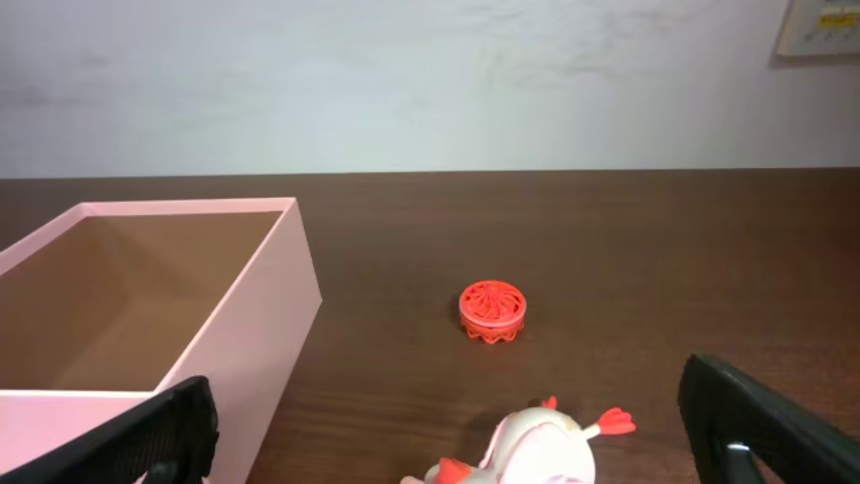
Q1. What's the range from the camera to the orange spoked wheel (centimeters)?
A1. ~34.8 cm.

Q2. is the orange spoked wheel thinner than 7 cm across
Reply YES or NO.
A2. YES.

